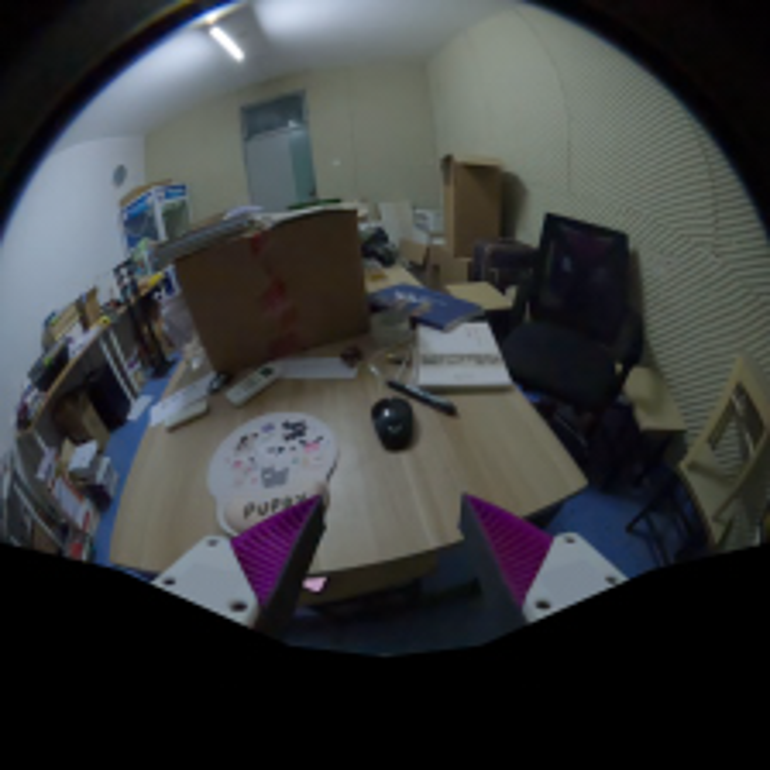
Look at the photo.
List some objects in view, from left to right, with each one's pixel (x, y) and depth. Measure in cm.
1. white remote control: [194, 410], 55.9 cm
2. black computer mouse: [221, 379], 63.9 cm
3. white remote control: [245, 390], 58.7 cm
4. brown cardboard box: [256, 297], 60.0 cm
5. white puppy mouse pad: [273, 462], 44.5 cm
6. black computer mouse: [393, 417], 45.5 cm
7. brown cardboard box: [414, 252], 294.5 cm
8. blue book: [427, 307], 78.1 cm
9. black pen: [441, 403], 50.2 cm
10. brown cardboard box: [445, 269], 246.1 cm
11. white book: [469, 355], 60.2 cm
12. brown cardboard box: [472, 183], 175.5 cm
13. black office chair: [575, 338], 116.1 cm

